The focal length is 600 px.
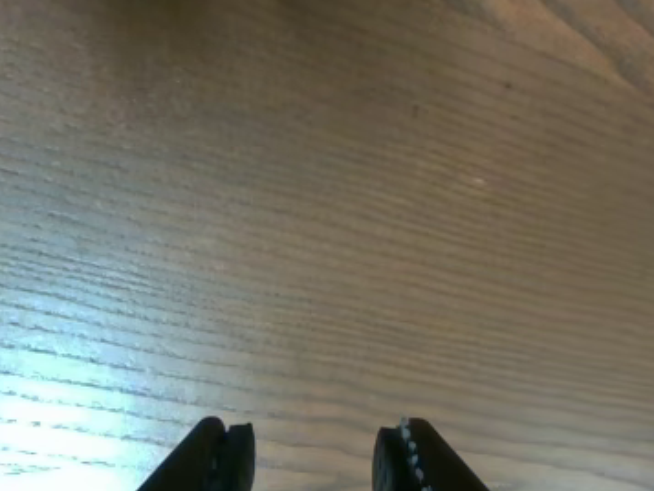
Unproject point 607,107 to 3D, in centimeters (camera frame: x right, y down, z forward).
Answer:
(11.2, -5.5, 23.8)

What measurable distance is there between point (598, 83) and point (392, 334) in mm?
127

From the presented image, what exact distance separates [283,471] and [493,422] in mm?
96

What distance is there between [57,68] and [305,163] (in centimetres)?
7.9

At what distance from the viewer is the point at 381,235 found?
21.6 cm

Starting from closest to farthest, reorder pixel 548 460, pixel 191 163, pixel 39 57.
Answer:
pixel 39 57
pixel 191 163
pixel 548 460

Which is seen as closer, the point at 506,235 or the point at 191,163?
the point at 191,163

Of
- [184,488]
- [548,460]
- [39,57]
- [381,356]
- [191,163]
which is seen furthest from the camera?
[548,460]

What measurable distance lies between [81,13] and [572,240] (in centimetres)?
20.1

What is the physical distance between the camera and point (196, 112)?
0.593 feet

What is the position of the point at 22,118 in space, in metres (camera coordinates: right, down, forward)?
(-0.085, -0.036, 0.164)

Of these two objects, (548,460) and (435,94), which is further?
(548,460)

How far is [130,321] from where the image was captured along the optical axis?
0.190m

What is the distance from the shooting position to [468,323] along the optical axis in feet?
0.789

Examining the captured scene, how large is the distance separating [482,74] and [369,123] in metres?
0.047

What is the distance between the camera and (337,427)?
0.756 ft

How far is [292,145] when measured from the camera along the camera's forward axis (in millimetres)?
195

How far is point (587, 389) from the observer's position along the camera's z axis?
0.908 ft

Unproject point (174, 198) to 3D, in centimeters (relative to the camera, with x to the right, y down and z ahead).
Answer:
(-4.7, -1.5, 18.5)

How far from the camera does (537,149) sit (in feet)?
0.757

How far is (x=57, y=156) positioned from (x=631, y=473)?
30.4cm

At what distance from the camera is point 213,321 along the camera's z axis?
20.0cm

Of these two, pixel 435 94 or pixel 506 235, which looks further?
pixel 506 235
